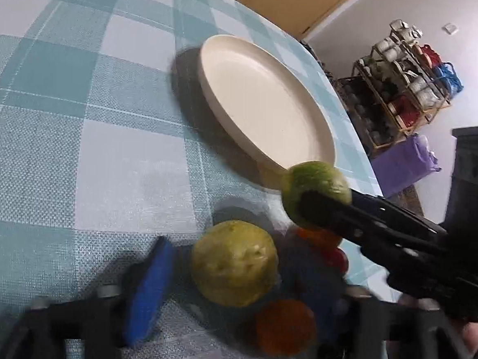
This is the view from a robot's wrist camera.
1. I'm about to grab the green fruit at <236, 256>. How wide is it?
3.9 cm
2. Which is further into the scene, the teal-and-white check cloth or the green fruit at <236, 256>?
the teal-and-white check cloth
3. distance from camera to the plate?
29.6 cm
